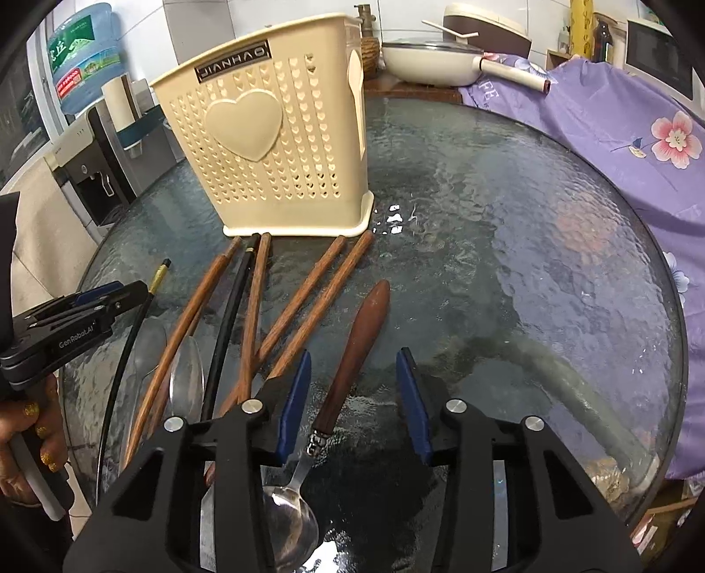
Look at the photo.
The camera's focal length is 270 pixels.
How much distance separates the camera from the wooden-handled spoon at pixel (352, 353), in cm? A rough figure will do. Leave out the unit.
14
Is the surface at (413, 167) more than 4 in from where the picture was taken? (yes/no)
Yes.
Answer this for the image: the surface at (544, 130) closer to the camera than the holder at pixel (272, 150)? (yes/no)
No.
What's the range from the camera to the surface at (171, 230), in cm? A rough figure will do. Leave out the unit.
26
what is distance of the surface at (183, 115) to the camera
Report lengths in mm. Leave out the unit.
131
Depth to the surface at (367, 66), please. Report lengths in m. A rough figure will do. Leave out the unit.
0.58
